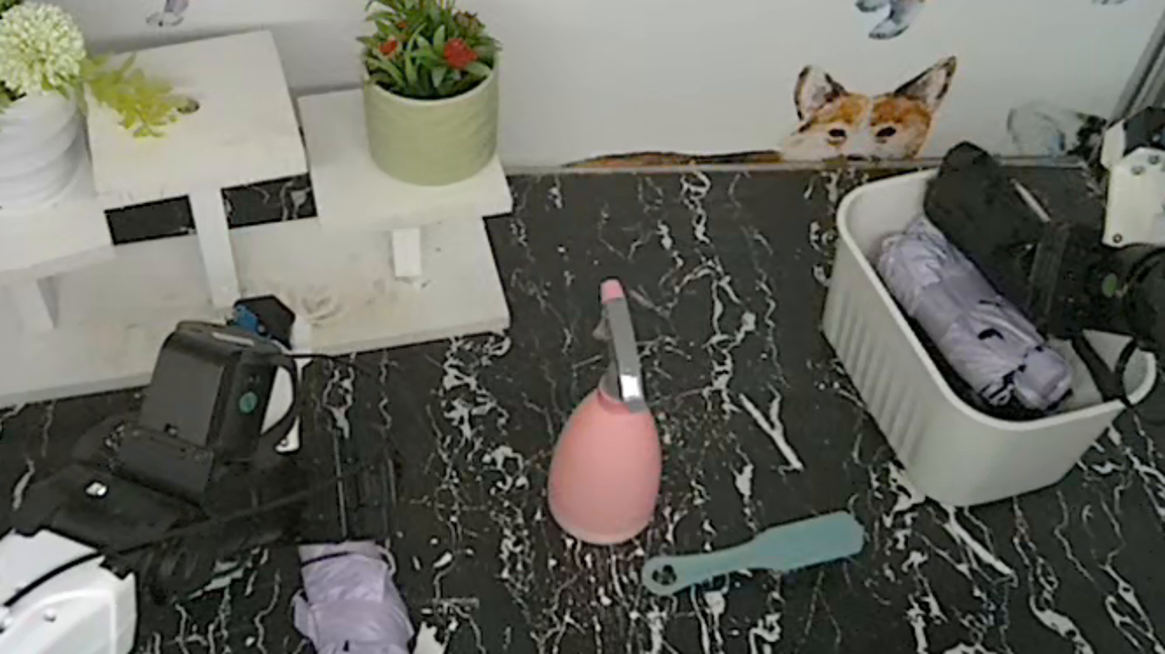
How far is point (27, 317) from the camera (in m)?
1.11
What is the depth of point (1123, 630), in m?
0.94
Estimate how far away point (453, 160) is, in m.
1.00
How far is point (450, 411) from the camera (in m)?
1.08
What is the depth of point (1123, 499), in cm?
102.2
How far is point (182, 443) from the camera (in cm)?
65.2
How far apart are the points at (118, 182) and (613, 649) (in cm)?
48.4
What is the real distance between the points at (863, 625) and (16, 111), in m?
0.70
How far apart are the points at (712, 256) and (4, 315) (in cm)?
62.3
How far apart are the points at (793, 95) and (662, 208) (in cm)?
16.4
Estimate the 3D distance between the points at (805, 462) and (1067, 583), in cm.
20.6
